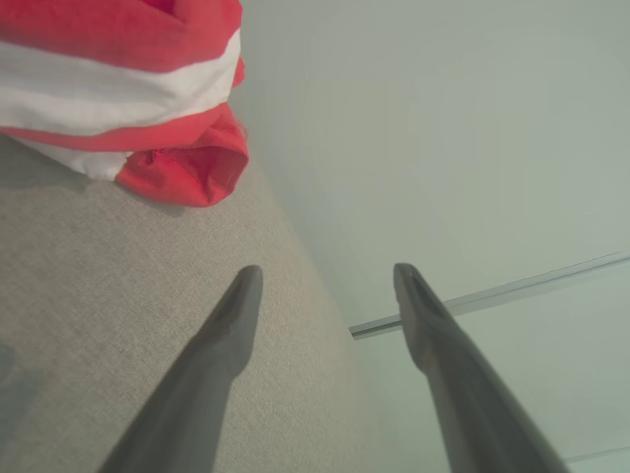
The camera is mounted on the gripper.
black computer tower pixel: Not in this picture
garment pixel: 99,80
